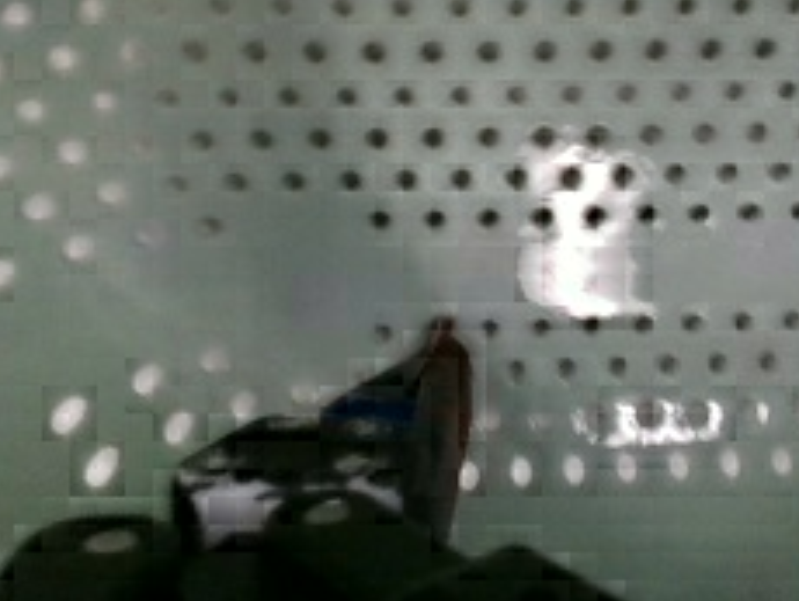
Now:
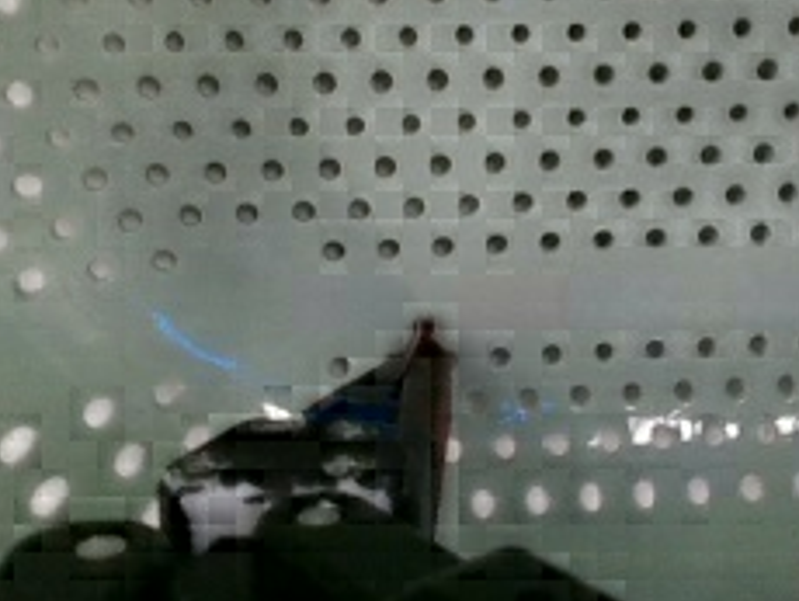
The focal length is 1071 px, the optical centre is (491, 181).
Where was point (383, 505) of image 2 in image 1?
on the gripper
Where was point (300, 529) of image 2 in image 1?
on the gripper
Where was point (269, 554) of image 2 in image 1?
on the gripper
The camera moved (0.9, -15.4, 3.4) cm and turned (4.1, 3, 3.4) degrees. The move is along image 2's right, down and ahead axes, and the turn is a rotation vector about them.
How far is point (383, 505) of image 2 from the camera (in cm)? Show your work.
Same point in image 1: it moves with the camera, so can't triangulate
Depth by eye ≈ 10.6 cm
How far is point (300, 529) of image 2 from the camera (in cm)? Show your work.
Same point in image 1: it moves with the camera, so can't triangulate
Depth by eye ≈ 10.1 cm
